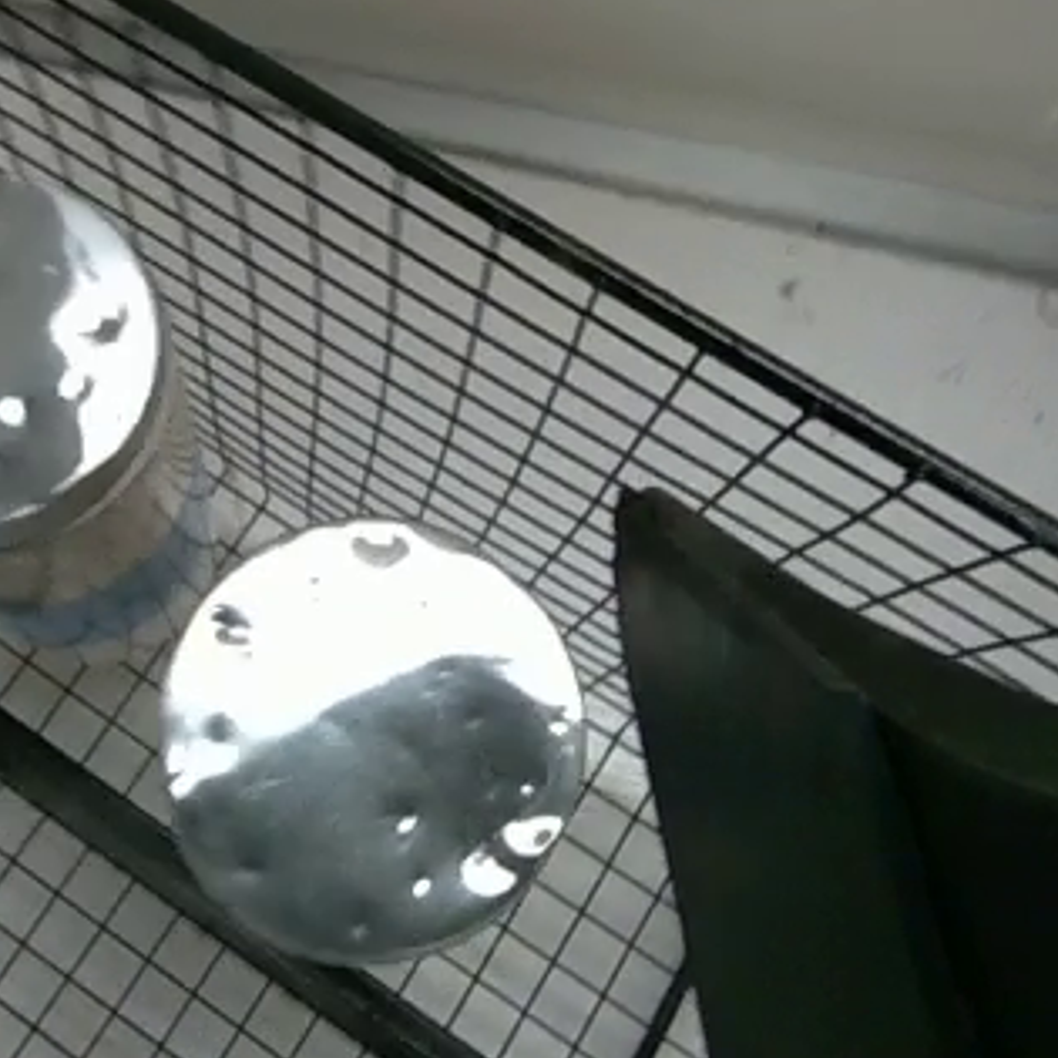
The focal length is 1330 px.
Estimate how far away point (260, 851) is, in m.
0.168
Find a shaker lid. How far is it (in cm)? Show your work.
Location: (374, 730)
Edges: (338, 528), (409, 952)
Span in the image = √((409 − 338)² + (952 − 528)²) = 430 px
Physical span ≈ 5.5 cm
Distance = focal length × physical span / span in the image = 1330 × 5.5 / 430 = 17.0 cm
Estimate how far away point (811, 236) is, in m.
0.415
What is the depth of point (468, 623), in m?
0.179
